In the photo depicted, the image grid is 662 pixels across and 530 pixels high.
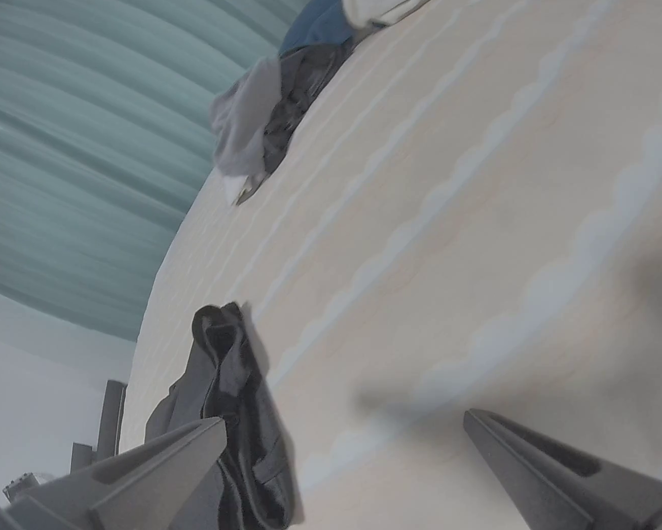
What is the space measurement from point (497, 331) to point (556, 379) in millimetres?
28

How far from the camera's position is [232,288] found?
1.032ft

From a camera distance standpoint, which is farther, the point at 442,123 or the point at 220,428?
the point at 442,123

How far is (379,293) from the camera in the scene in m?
0.141

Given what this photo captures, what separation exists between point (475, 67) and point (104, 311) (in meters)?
2.843

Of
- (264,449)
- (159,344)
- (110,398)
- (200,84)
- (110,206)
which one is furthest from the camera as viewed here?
(110,398)

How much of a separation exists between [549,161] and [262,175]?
0.376 metres

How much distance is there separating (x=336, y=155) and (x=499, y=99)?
15.2 centimetres

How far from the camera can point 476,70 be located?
0.490 ft

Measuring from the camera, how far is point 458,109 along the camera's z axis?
0.149 m

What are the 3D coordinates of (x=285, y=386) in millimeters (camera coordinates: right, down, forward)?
(-32, 82, 168)

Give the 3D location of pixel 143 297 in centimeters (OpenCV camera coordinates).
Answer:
(-163.1, 25.5, 198.1)

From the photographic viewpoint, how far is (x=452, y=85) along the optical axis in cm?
16.3

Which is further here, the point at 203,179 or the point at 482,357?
the point at 203,179

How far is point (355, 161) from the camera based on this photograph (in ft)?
0.713

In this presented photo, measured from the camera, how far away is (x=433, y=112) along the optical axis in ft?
0.548

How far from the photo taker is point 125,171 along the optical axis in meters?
1.360

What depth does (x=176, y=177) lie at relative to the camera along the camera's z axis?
4.932 ft

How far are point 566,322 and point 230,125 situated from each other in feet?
1.393

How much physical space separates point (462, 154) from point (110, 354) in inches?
117.48

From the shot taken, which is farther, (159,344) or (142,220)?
(142,220)

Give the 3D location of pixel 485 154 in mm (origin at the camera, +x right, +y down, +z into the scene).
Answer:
(81, -60, 122)

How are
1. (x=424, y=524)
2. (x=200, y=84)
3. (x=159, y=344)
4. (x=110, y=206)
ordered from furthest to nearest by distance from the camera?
(x=110, y=206) > (x=200, y=84) > (x=159, y=344) > (x=424, y=524)
